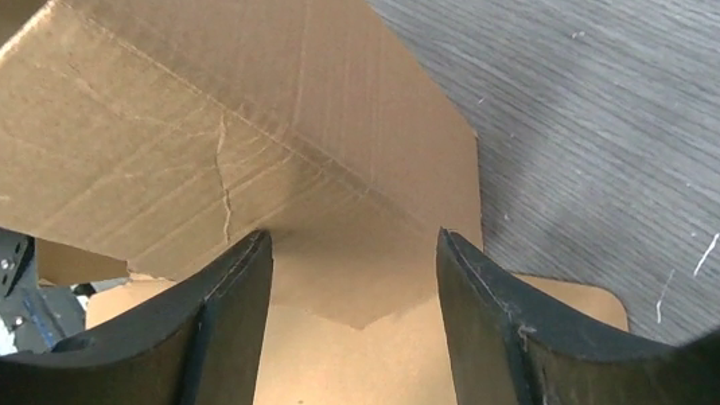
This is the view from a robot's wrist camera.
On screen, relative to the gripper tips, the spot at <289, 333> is lower.
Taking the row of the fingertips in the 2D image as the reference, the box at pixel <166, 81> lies above it.
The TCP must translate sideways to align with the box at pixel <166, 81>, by 0.03 metres to the left.
